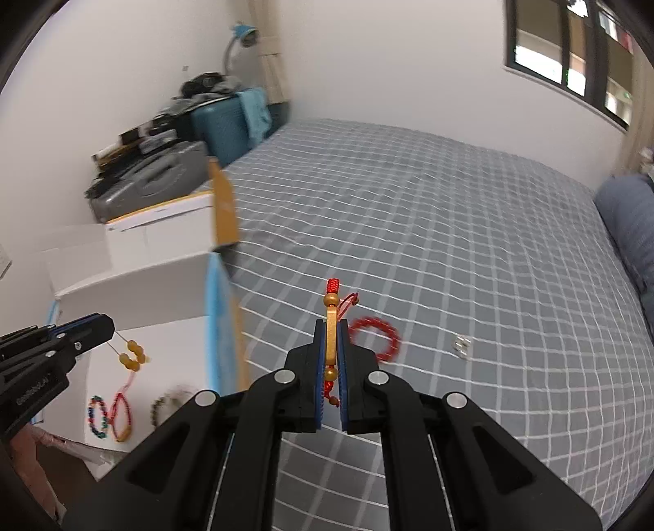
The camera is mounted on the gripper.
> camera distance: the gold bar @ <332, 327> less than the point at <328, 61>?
yep
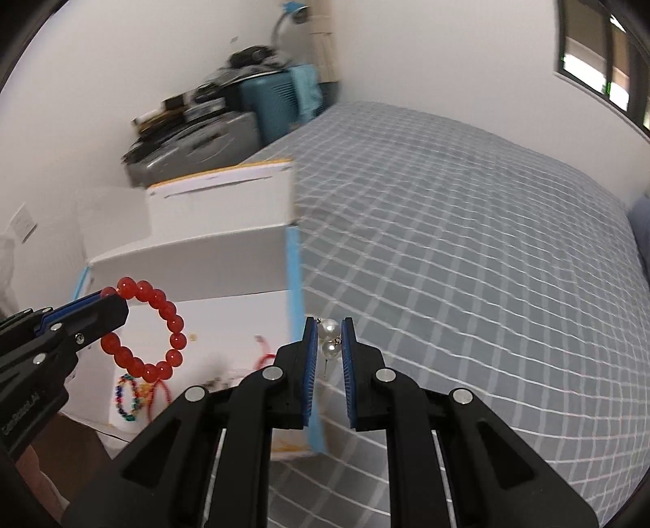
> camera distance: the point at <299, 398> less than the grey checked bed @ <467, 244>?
yep
